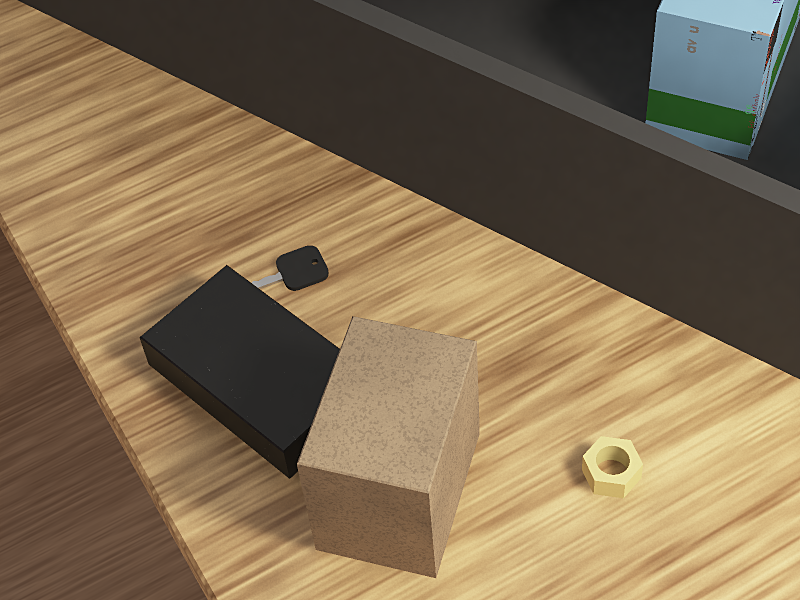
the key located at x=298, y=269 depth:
84.5cm
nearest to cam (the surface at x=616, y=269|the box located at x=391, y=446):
the box located at x=391, y=446
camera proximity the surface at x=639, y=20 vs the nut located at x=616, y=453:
the nut located at x=616, y=453
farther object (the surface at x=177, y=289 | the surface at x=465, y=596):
the surface at x=177, y=289
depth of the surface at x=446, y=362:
70.4cm
